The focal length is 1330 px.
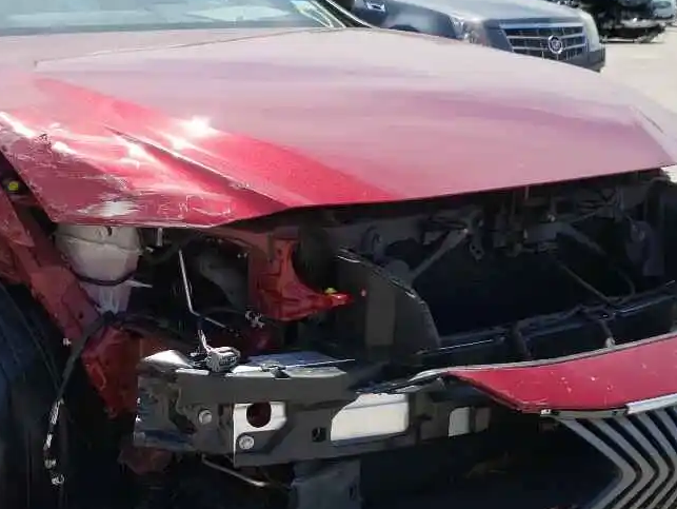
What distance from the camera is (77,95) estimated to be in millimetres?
2732

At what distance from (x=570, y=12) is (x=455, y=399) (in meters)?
11.8

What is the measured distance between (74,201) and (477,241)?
92 centimetres

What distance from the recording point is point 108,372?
2606mm

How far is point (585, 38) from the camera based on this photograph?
44.2 feet

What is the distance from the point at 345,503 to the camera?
2.59 meters

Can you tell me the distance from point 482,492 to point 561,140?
77 cm

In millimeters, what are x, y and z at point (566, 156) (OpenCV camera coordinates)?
(477, -204, 2915)

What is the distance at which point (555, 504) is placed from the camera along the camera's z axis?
267 cm

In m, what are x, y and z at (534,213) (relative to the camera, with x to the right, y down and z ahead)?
(0.42, -0.09, 2.98)

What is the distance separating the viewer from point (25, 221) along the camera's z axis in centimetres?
262

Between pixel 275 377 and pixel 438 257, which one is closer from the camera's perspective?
pixel 275 377

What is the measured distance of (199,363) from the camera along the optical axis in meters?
2.41

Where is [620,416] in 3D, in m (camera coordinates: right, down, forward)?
(0.53, 0.31, 2.57)

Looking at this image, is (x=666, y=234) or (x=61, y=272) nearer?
(x=61, y=272)

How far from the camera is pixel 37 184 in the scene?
2.51 m

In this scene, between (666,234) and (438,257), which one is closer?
(438,257)

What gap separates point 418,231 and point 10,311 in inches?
34.7

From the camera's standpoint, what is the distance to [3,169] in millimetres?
2646

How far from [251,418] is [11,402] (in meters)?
0.59

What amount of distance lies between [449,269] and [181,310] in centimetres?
63

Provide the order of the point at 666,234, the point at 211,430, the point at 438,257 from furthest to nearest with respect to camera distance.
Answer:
the point at 666,234 → the point at 438,257 → the point at 211,430

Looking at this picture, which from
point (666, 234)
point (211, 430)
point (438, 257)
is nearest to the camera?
point (211, 430)
